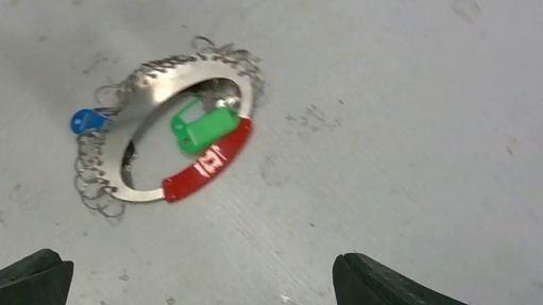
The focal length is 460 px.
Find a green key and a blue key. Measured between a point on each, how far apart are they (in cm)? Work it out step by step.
Green key: pixel (201, 126), depth ≈ 32.9 cm
Blue key: pixel (88, 119), depth ≈ 35.9 cm
Difference in the image plane ≈ 8.9 cm
Depth difference = 35.9 - 32.9 = 3.0 cm
Total distance = √(difference in the image plane² + depth difference²) = √(8.9² + 3.0²) = 9.4 cm
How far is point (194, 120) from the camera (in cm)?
34.3
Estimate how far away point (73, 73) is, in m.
0.381
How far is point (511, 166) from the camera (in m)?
0.292
